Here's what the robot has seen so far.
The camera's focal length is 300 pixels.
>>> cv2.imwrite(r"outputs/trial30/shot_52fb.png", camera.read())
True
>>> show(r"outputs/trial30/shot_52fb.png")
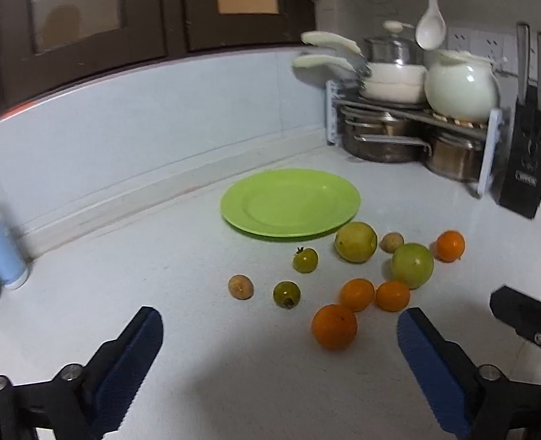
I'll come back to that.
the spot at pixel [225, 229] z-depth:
45.3 cm
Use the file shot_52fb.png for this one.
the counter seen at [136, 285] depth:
35.6 cm
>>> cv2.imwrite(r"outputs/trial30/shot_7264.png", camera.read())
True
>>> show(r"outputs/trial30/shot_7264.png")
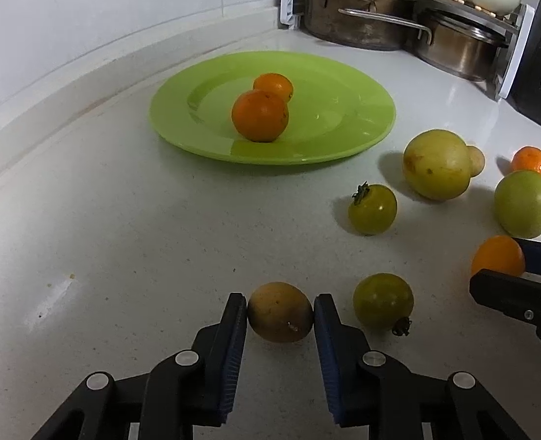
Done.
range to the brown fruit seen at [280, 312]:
11.3 cm
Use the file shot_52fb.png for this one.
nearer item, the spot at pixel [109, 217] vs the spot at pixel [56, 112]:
the spot at pixel [56, 112]
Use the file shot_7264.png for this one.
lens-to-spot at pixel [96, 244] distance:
16.7 cm
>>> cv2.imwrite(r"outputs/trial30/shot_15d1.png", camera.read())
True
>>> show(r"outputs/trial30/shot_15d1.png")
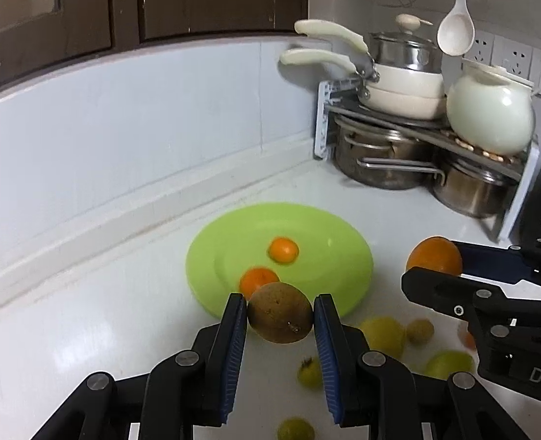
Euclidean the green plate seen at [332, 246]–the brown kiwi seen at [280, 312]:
28.1 cm
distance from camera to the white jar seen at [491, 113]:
32.1 cm
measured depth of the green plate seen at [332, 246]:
38.4 cm
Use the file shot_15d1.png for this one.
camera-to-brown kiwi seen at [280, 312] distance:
11.4 cm
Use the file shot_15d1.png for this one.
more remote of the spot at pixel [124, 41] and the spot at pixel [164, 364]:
the spot at pixel [124, 41]
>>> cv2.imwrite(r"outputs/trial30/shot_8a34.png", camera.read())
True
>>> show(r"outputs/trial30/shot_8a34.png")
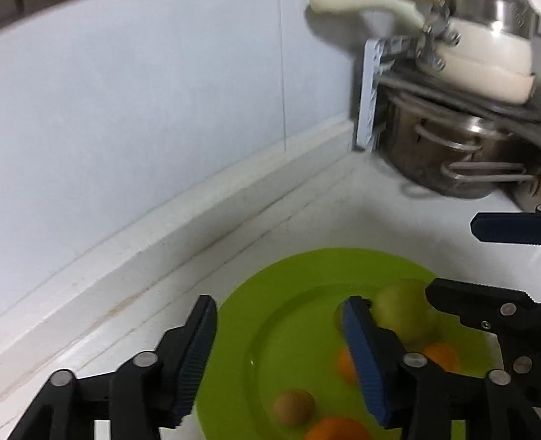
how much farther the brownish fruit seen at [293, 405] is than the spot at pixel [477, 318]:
6.0 cm
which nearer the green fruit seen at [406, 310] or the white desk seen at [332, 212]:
the green fruit
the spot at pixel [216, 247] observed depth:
30.5 cm
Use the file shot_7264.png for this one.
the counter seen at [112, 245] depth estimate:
16.6 cm
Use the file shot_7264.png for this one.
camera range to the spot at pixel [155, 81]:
32.6 cm
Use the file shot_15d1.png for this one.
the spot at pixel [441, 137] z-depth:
41.1 cm
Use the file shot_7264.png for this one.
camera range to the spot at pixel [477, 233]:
17.3 cm
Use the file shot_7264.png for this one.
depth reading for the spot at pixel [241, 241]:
17.0 cm
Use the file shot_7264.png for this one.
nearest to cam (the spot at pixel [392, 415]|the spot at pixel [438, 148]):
the spot at pixel [392, 415]
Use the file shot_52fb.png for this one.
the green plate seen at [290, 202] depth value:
49.9 cm
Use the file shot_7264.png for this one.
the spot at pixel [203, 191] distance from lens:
19.6 cm
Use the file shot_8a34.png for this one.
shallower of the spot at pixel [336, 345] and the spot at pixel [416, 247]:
the spot at pixel [336, 345]
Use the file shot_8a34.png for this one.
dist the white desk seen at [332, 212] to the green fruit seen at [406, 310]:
16.8 cm
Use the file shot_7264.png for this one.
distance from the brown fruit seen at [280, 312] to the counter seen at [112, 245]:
11.6 cm
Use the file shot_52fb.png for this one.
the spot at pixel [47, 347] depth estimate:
26.3 cm
